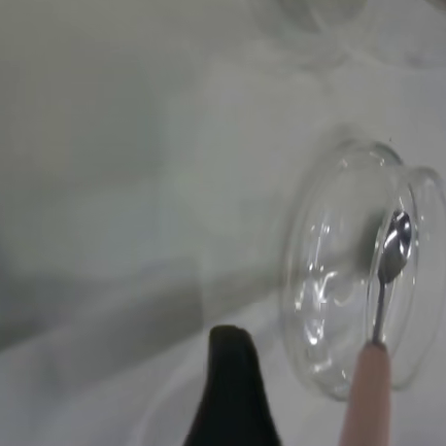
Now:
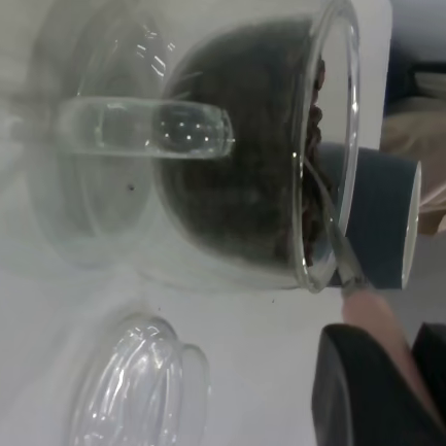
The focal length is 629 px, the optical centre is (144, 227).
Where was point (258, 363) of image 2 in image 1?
out of view
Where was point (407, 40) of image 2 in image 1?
out of view
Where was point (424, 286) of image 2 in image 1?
out of view
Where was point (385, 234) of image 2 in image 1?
out of view
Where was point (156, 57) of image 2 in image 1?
out of view
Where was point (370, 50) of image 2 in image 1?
out of view
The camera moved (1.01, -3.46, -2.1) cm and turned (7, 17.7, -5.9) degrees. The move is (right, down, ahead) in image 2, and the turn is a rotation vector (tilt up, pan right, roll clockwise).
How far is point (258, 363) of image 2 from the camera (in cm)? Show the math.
Match in image 1: out of view, so can't triangulate
Depth by eye ≈ 45.2 cm
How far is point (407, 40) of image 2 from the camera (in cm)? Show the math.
Match in image 1: out of view, so can't triangulate
Depth by eye ≈ 98.5 cm
